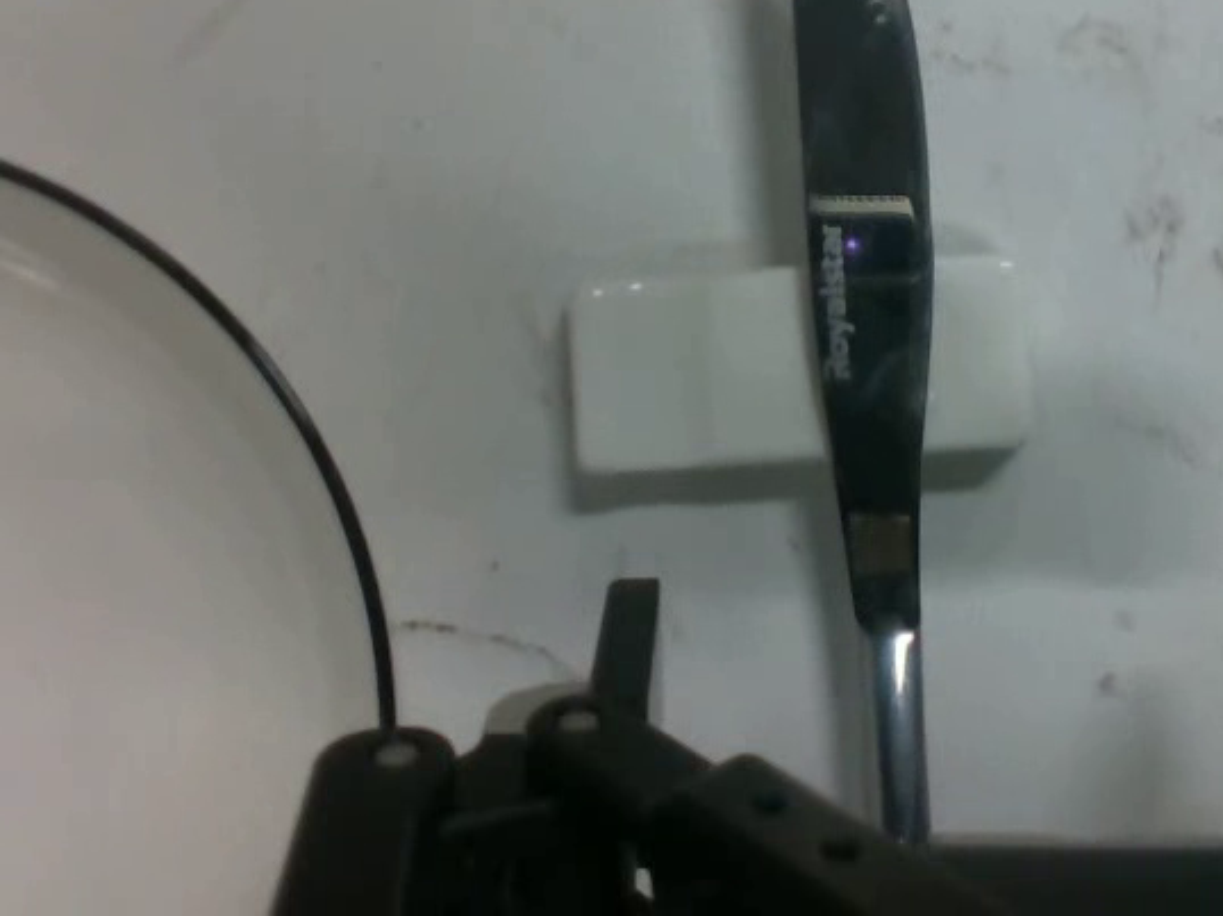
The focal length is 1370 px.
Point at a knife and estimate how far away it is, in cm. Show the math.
Position in the image: (864, 260)
Edge pixels: (815, 337), (930, 330)
Span in pixels = √((930 - 815)² + (337 - 330)²) = 115 px
Physical span ≈ 1.7 cm
Distance = focal length × physical span / span in pixels = 1370 × 1.7 / 115 = 20.3 cm
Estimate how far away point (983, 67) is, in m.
0.221
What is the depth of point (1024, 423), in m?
0.205
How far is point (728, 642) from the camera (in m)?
0.220
